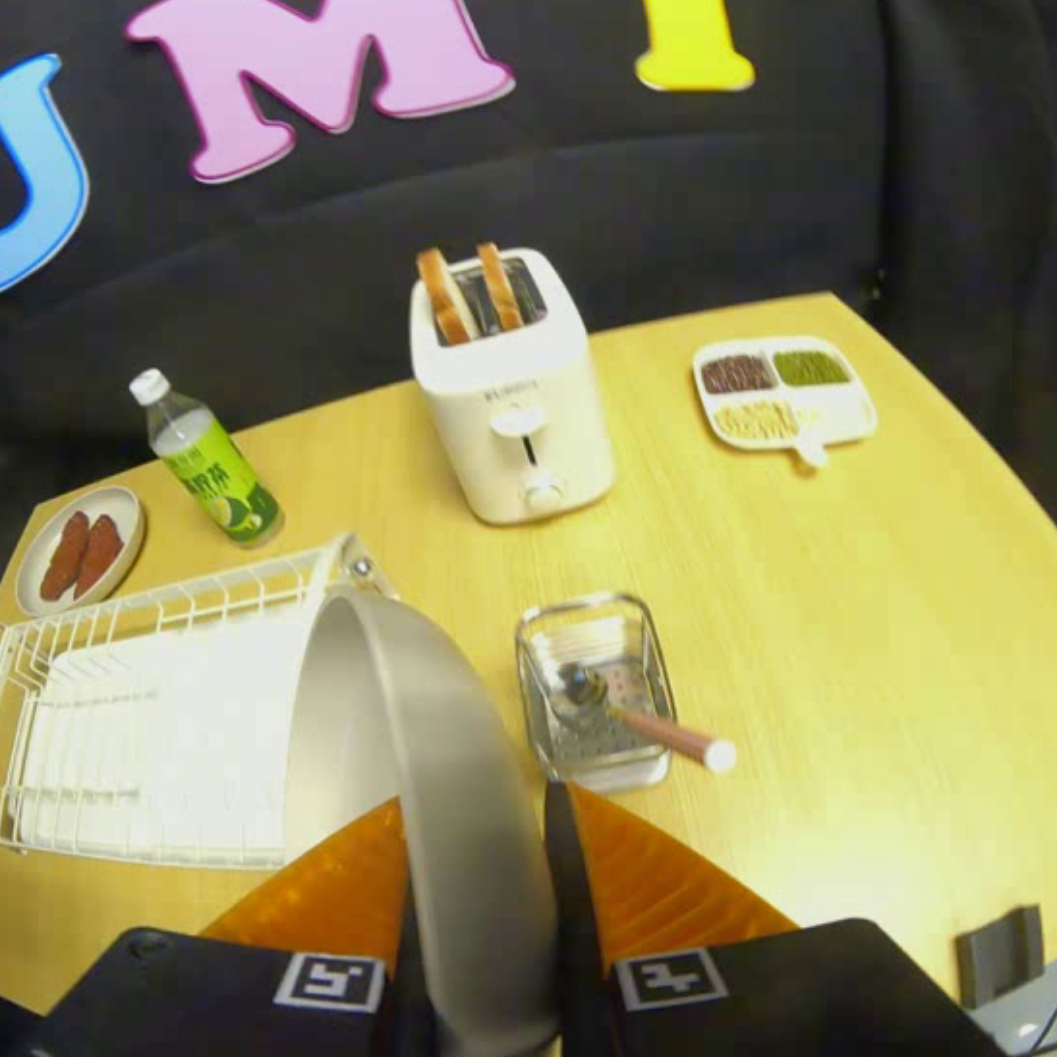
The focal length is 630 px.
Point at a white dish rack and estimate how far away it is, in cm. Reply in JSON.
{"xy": [130, 715], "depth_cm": 44.5}
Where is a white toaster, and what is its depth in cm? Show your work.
Position in the image: (509, 383)
Endpoints: (429, 409), (591, 364)
Span in the image = sqrt((591 - 429)^2 + (409 - 364)^2) = 168 px
True span: about 11.1 cm
Distance = focal length * true span / span in the image = 630 * 11.1 / 168 = 41.6 cm
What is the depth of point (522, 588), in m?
0.457
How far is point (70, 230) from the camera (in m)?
0.478
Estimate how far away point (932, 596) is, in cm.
36.3
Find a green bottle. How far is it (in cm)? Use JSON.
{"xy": [190, 441], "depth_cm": 45.4}
